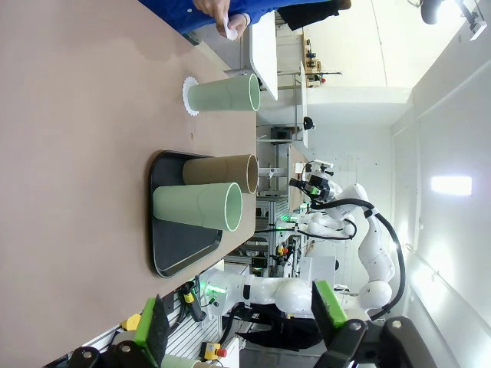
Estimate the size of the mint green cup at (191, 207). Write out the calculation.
Actual size ≈ 16.2 cm
Edge pixels: (153, 207), (242, 207)
Apparent size = 242 - 153 = 89 px
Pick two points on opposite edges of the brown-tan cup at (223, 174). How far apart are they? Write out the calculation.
Actual size ≈ 16.4 cm
Edge pixels: (182, 174), (257, 174)
Apparent size = 257 - 182 = 75 px
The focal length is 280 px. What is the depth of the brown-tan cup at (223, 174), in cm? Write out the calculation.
Distance from the camera = focal length × actual size / apparent size = 280 × 16.4 / 75 = 61.2 cm
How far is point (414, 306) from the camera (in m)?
3.283
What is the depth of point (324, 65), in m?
3.884
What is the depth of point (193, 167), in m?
0.598
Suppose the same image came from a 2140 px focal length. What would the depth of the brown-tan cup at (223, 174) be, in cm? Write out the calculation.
Distance from the camera = focal length × actual size / apparent size = 2140 × 16.4 / 75 = 467.9 cm
